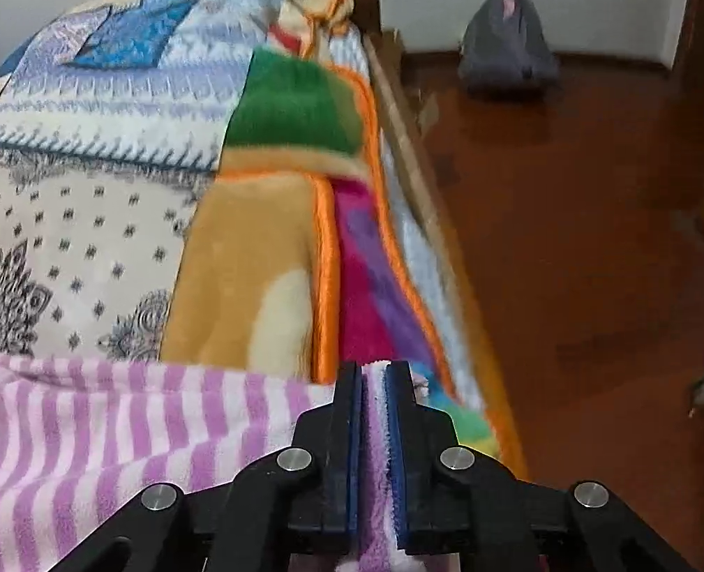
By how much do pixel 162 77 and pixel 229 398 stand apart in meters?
0.290

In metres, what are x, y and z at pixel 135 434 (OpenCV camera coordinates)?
(-0.073, 0.050, 0.125)

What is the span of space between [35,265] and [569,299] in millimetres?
849

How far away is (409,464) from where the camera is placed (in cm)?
7.9

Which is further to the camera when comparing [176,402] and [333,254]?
[333,254]

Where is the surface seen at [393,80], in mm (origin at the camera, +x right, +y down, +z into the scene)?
(68, -345, 666)

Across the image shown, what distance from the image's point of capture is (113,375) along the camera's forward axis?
0.140 meters

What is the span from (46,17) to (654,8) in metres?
2.578

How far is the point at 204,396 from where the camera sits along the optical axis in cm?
13.4

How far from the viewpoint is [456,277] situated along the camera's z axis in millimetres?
357

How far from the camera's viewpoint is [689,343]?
668 millimetres

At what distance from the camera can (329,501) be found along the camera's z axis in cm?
7.1

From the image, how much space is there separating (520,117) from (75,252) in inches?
53.07

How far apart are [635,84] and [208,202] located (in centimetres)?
194.4

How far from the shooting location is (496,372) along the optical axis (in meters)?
0.298

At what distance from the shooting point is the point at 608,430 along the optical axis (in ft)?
1.962

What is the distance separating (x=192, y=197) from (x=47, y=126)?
15.9 cm

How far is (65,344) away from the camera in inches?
6.61

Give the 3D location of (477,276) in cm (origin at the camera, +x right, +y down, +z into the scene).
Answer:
(25.3, -1.8, 84.5)

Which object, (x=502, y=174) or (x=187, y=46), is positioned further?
(x=502, y=174)

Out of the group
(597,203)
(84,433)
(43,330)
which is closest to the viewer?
(84,433)

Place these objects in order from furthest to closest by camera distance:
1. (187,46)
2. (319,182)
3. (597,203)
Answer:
(597,203)
(187,46)
(319,182)
